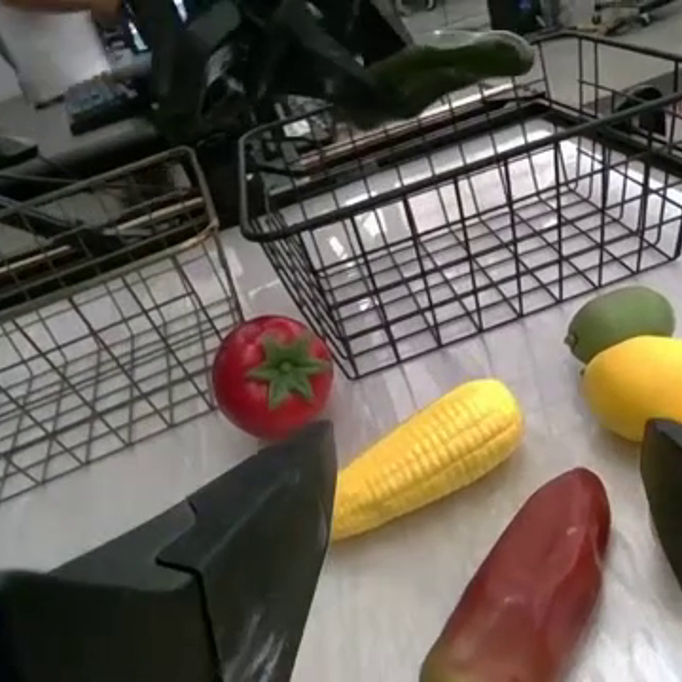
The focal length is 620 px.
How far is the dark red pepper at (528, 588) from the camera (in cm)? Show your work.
Actual size: about 4.5 cm
Edges: (482, 562), (590, 625)
Apparent size = sqrt((590 - 482)^2 + (625 - 562)^2) = 125 px
Distance from the camera = focal length * actual size / apparent size = 620 * 4.5 / 125 = 22.3 cm
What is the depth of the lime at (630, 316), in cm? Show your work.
Actual size: about 5.7 cm
Edges: (566, 337), (668, 304)
Apparent size = sqrt((668 - 566)^2 + (337 - 304)^2) = 107 px
Distance from the camera = focal length * actual size / apparent size = 620 * 5.7 / 107 = 33.0 cm
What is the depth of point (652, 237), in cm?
45.6
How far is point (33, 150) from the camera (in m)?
0.851
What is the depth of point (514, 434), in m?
0.298
